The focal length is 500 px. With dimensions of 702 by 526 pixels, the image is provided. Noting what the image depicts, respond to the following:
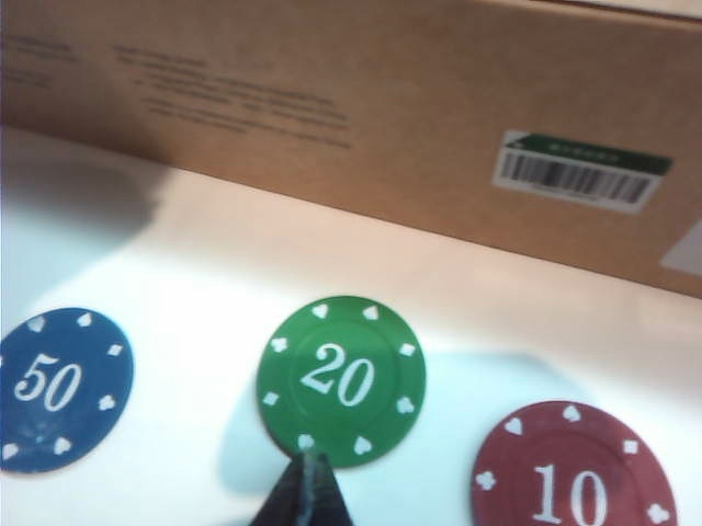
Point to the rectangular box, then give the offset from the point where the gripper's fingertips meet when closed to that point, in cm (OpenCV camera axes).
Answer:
(384, 132), offset (1.4, -6.3, 0.5)

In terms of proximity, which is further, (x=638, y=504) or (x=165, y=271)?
(x=165, y=271)

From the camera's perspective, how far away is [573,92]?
0.256 ft

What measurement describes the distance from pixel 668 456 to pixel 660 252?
1.64 inches

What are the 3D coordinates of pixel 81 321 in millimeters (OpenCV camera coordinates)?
(-68, 15, 125)

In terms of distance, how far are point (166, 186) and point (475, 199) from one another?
3.40 inches

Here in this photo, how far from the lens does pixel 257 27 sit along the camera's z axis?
0.289 feet

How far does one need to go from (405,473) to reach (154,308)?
2.85 inches

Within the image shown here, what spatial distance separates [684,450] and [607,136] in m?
0.067

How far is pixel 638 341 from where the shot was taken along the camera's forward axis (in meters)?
0.112

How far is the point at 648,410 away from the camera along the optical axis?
10.6 centimetres

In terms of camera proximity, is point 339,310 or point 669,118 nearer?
point 669,118

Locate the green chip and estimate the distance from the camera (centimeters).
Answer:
(341,379), 11.3 centimeters

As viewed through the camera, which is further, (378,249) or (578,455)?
(378,249)

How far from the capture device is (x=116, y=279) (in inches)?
5.12

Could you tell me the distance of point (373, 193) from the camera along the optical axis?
121 mm

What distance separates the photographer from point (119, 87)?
4.67 inches

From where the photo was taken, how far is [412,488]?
0.103 m

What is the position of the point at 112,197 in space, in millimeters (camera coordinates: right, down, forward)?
(-69, -18, 141)
